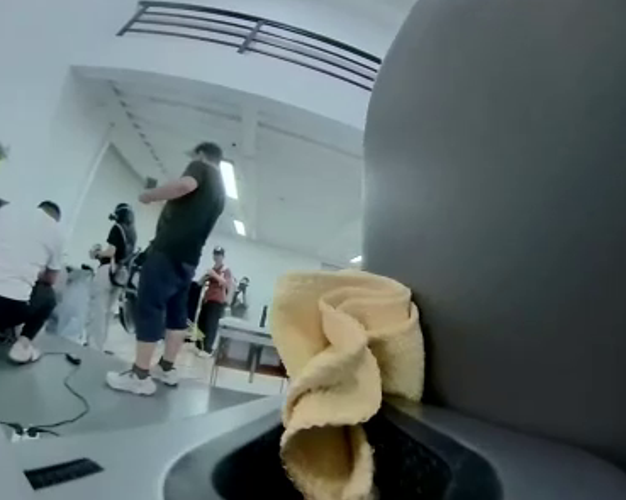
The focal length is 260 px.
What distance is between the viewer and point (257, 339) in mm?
1756

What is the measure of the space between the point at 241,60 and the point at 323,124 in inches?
38.78

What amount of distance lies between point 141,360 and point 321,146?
2.75m

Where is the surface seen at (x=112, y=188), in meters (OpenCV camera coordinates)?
(-3.307, -1.021, 3.698)

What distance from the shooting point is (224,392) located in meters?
1.63

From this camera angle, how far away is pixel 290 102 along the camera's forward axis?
211.7 cm

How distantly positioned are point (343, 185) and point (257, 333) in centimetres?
266.4

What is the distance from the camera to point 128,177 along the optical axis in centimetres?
407.4

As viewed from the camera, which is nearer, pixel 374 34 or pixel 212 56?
pixel 212 56

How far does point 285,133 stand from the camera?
9.481 feet

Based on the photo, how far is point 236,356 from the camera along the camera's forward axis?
196.5 centimetres

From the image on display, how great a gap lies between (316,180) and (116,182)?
10.925ft

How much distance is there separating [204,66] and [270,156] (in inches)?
60.71

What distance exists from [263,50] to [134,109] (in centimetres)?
188.7

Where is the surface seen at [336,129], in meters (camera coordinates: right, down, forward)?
(0.208, -1.141, 2.304)

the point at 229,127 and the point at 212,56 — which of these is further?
the point at 229,127

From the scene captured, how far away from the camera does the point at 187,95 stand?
253.1 centimetres

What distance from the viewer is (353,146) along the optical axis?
252.5 cm

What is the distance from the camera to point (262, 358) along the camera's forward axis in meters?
2.02

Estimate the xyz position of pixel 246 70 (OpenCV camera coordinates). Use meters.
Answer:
(-0.628, -1.630, 2.075)
